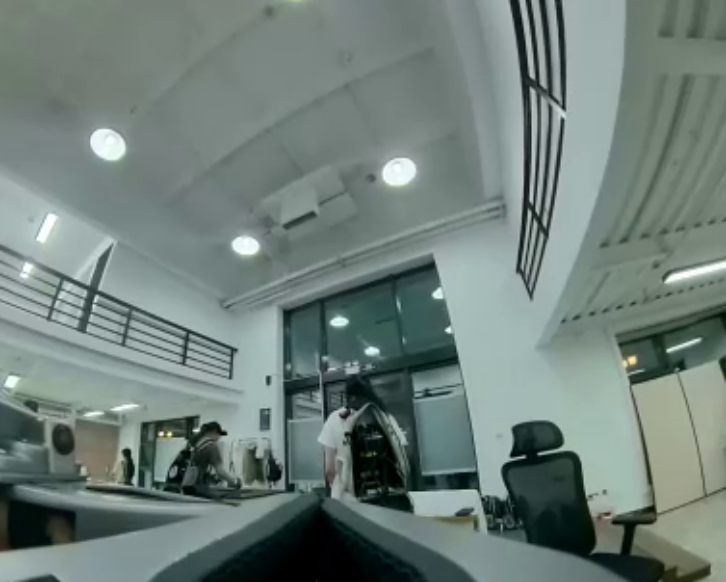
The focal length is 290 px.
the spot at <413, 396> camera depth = 4.31m
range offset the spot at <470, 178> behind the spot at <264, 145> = 0.64m
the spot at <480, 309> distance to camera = 4.28m
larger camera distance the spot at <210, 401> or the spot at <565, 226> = The spot at <210, 401>
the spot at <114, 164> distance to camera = 3.53m
